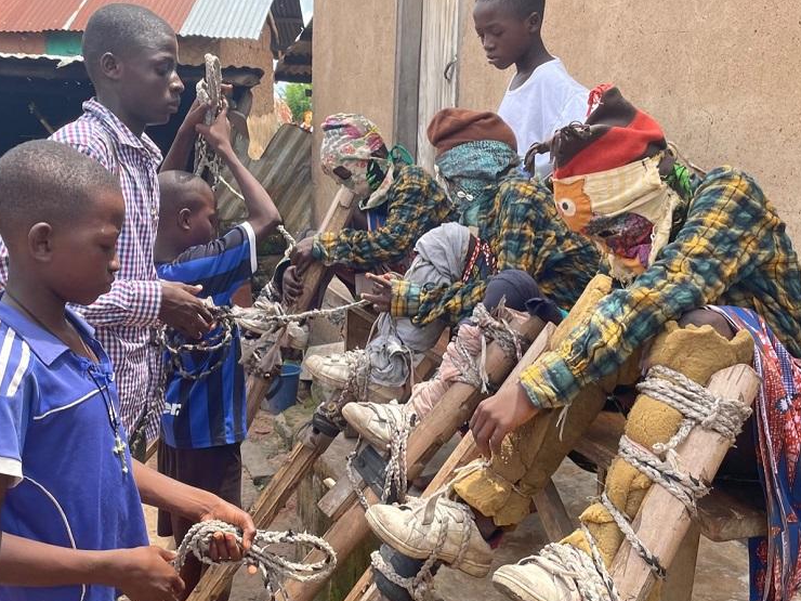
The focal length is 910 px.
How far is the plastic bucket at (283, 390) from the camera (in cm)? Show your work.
Endpoints: (285, 360), (277, 414)
Real span ~ 38.2 cm
Span in pixels = sqrt((285 - 277)**2 + (414 - 360)**2) = 55 px
Depth = focal length * real span / span in pixels = 910 * 38.2 / 55 = 632.0 cm
